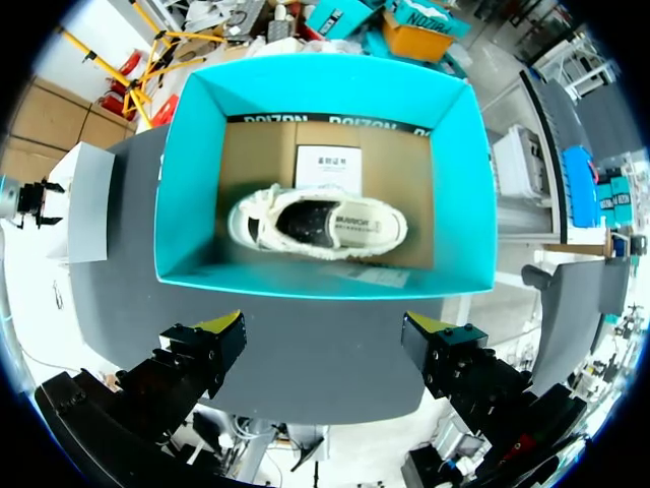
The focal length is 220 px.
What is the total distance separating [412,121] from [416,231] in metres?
0.193

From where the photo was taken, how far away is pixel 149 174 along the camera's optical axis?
1.136 feet

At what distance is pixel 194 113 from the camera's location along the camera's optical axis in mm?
229

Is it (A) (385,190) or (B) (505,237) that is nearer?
(A) (385,190)

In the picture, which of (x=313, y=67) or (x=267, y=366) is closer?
(x=313, y=67)

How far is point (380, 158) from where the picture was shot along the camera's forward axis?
1.128ft

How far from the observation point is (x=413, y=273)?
0.952ft

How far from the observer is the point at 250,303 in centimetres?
35.0

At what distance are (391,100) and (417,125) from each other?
0.263 feet

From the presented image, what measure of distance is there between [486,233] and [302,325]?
0.319 m

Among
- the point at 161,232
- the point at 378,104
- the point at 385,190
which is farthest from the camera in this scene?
the point at 385,190

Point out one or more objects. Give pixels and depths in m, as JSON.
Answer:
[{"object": "cream shoe", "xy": [320, 225], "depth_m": 0.258}, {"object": "teal shoebox", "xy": [305, 87], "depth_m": 0.256}]

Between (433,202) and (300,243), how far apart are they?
25.2 cm

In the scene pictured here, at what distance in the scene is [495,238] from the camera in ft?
0.634

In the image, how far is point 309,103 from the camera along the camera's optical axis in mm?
289

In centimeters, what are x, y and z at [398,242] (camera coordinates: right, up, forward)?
(10.8, -0.3, 29.9)

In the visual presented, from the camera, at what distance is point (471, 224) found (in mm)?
241

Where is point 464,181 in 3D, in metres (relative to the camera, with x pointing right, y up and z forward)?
(0.201, 0.085, 0.252)
